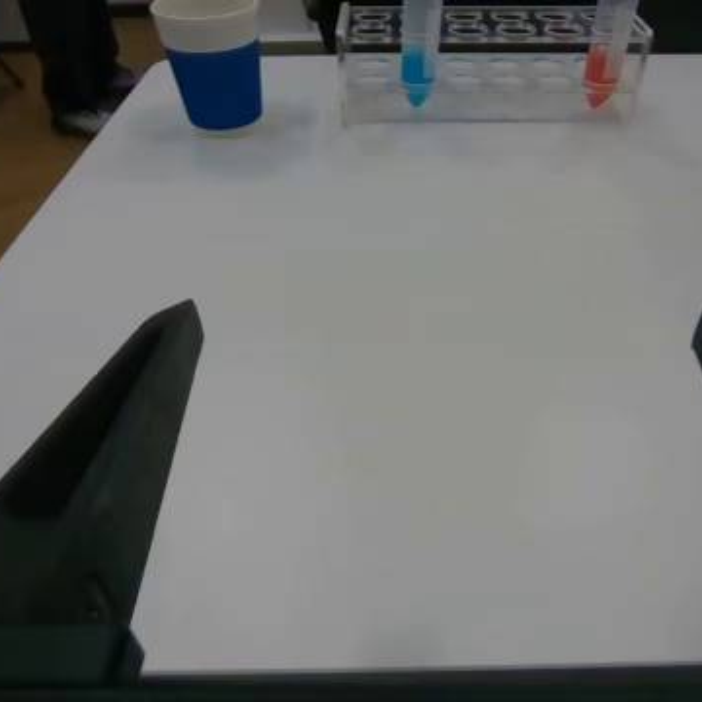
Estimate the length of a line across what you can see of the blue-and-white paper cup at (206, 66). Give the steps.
Actual span ≈ 6.2 cm
Endpoints: (172, 66), (258, 66)
Span in the image = 258 − 172 = 86 px
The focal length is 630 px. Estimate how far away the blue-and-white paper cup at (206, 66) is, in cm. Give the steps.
Distance from the camera = focal length × actual span / span in the image = 630 × 6.2 / 86 = 45.4 cm
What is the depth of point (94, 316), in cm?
34.4
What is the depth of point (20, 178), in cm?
190.6
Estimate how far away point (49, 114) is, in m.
2.24
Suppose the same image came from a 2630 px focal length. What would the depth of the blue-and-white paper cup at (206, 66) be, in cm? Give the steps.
Distance from the camera = focal length × actual span / span in the image = 2630 × 6.2 / 86 = 189.6 cm
